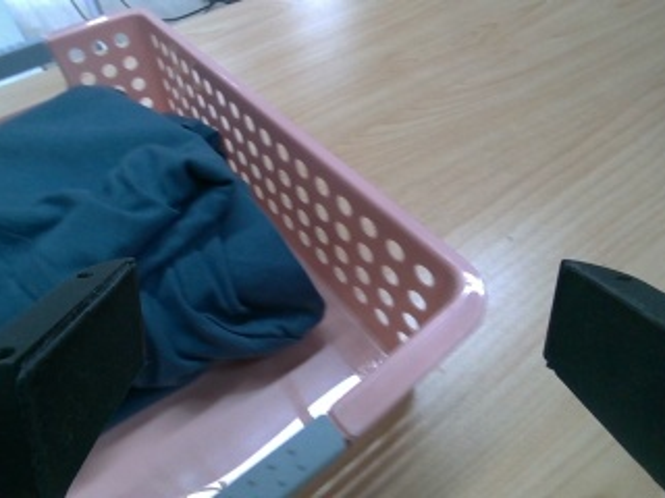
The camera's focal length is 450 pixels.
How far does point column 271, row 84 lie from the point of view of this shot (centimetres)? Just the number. 37.4
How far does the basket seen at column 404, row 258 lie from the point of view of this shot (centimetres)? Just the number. 16.8
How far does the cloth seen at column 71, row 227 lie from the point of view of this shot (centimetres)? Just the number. 16.7
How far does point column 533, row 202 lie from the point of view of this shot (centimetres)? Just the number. 28.0
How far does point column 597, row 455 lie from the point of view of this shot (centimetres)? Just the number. 18.9
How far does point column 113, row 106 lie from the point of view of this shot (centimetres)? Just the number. 26.0
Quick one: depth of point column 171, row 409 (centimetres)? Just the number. 20.0
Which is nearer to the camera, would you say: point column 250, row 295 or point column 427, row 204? point column 250, row 295
